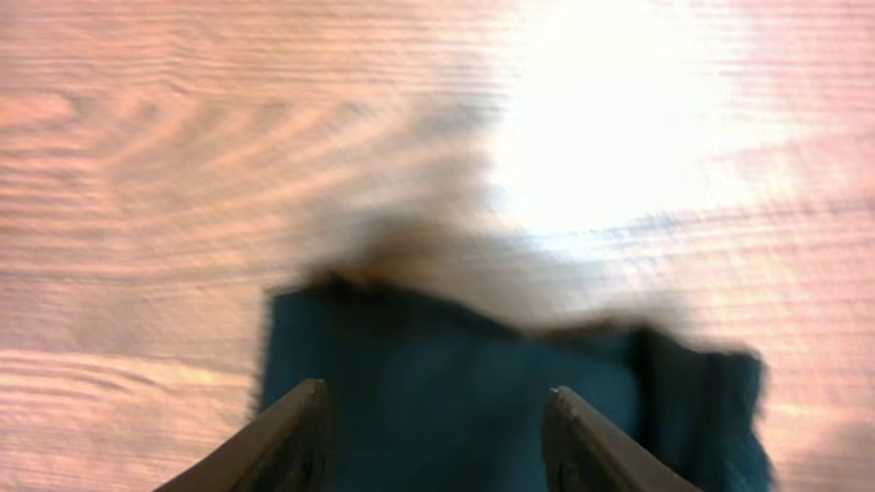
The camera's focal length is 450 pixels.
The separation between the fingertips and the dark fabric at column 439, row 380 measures 11 centimetres.
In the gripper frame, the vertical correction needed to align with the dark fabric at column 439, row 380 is 7 centimetres down.
